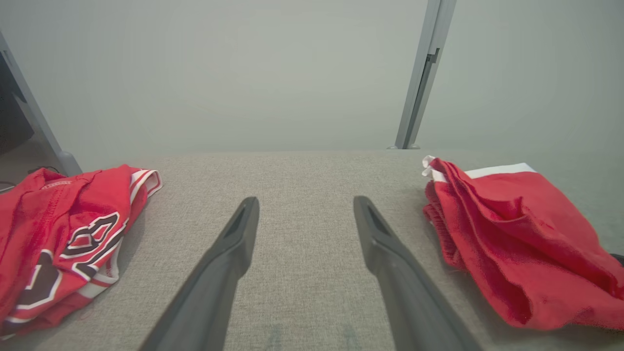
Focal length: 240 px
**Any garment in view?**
Yes.

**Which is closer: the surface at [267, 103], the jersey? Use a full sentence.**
Between the surface at [267, 103] and the jersey, the lens is nearest to the jersey.

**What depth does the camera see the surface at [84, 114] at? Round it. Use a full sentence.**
The camera's distance to the surface at [84, 114] comes out to 61 cm.

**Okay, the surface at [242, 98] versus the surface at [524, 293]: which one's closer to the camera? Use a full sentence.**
Weighing the surface at [242, 98] against the surface at [524, 293] for camera distance, the nearer is the surface at [524, 293].

